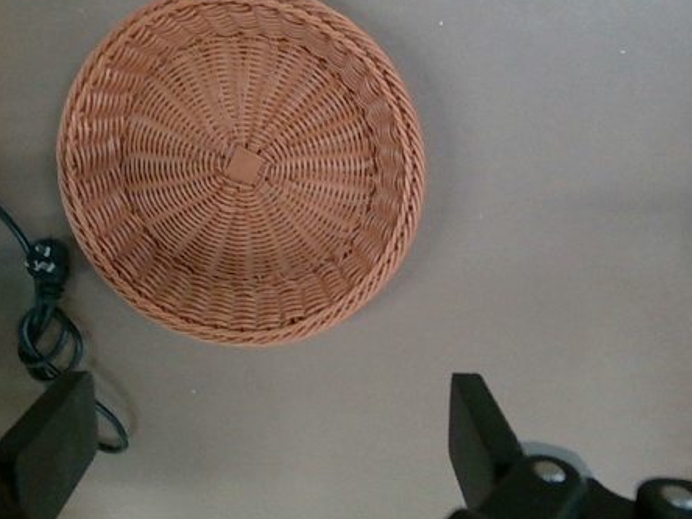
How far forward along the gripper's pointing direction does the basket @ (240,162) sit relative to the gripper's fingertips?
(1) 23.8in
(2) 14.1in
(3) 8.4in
2
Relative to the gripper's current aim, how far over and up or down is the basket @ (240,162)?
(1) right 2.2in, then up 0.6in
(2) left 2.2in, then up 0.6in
2
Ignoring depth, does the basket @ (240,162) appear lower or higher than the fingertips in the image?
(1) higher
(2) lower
1
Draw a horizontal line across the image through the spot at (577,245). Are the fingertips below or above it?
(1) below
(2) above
1
